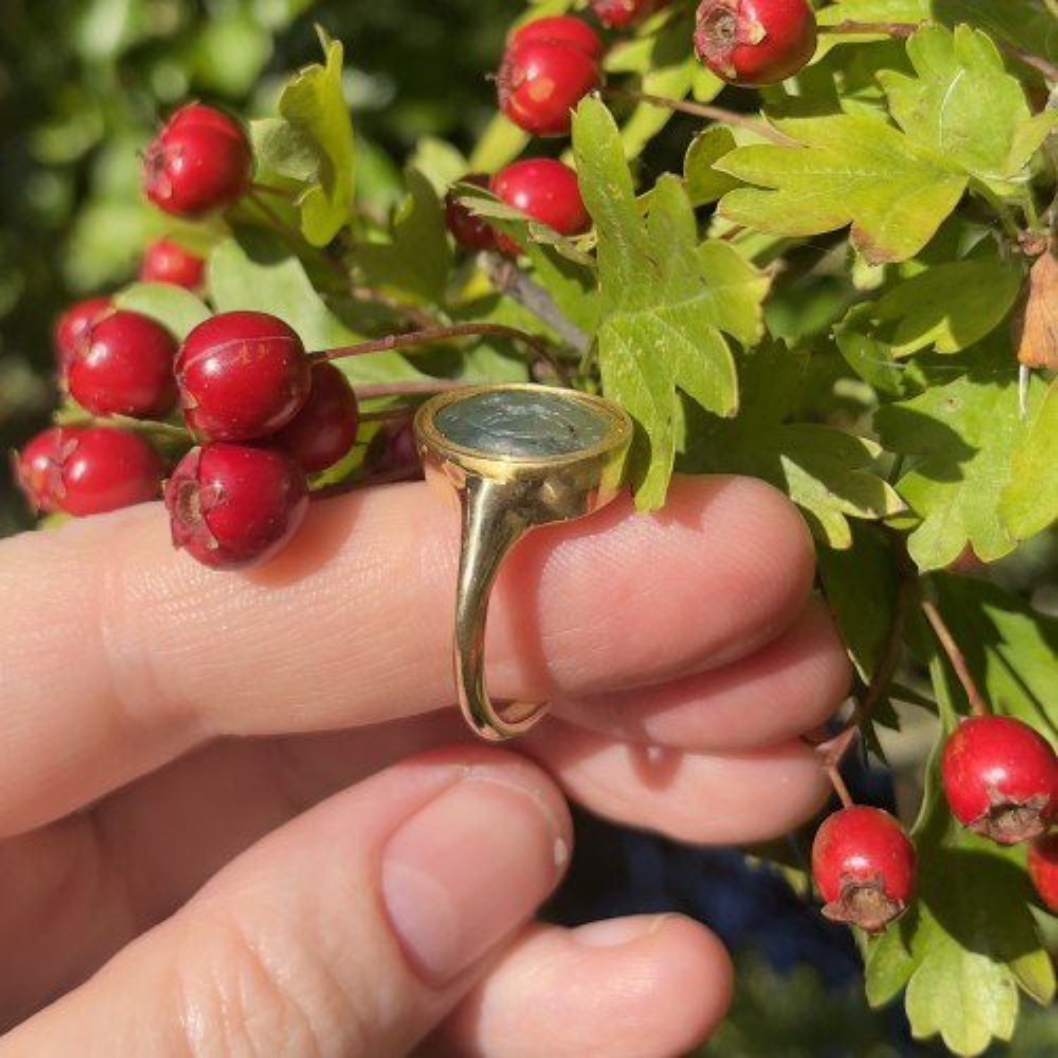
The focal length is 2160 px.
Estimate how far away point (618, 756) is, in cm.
21.1
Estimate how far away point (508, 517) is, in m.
0.160
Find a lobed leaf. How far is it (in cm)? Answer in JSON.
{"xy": [659, 303], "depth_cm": 15.6}
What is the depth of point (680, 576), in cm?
17.4
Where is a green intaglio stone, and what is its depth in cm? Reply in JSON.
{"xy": [523, 424], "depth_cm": 16.3}
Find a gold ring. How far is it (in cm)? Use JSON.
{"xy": [513, 498], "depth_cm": 15.9}
